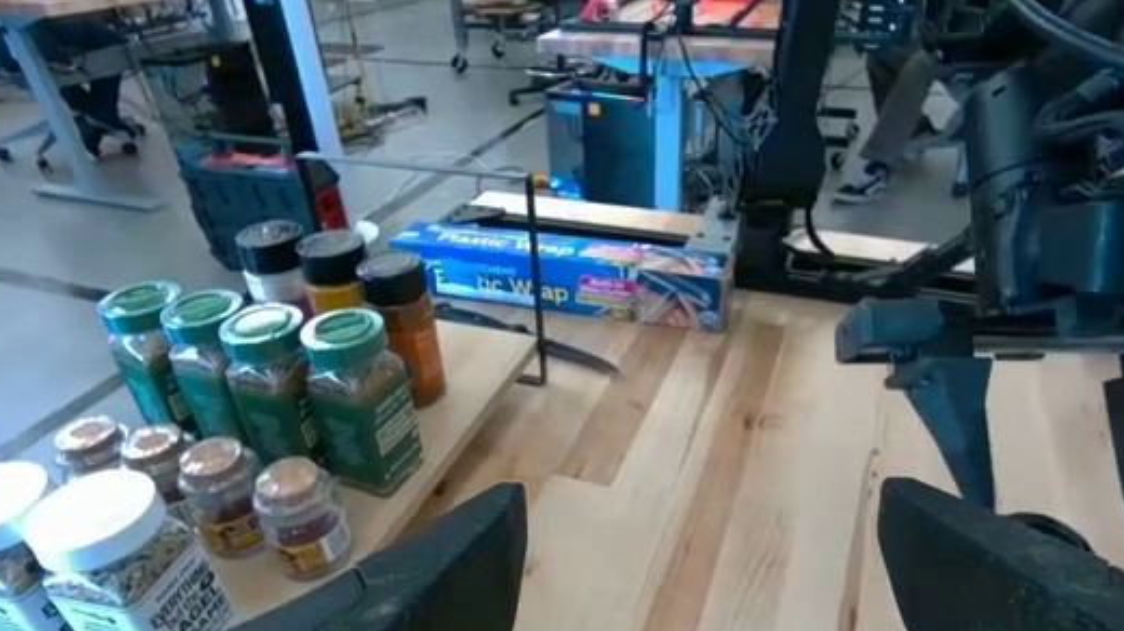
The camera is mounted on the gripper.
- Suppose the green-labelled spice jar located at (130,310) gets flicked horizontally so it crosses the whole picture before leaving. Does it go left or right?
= right
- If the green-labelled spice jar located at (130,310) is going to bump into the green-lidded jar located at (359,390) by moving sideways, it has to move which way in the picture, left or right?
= right
